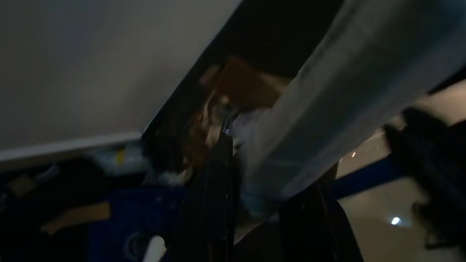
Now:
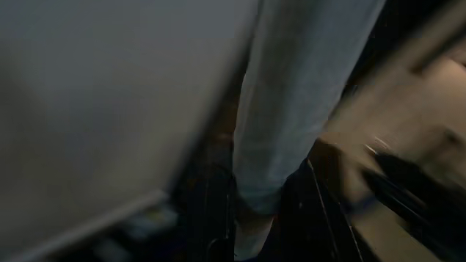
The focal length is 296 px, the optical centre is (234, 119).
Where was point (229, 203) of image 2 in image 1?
on the gripper
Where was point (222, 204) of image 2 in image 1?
on the gripper
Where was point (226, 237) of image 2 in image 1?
on the gripper
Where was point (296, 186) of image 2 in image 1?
on the gripper
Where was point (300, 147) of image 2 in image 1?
on the gripper
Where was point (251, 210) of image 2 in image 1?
on the gripper
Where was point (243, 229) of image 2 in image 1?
on the gripper
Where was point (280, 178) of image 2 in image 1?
on the gripper
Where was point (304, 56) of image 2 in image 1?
moved
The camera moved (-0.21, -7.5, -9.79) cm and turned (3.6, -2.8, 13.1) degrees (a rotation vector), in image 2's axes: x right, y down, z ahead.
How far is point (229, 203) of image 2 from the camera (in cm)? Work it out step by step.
Match in image 1: it moves with the camera, so can't triangulate
Depth ≈ 7.0 cm
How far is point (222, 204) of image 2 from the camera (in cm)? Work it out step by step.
Match in image 1: it moves with the camera, so can't triangulate
Depth ≈ 7.0 cm
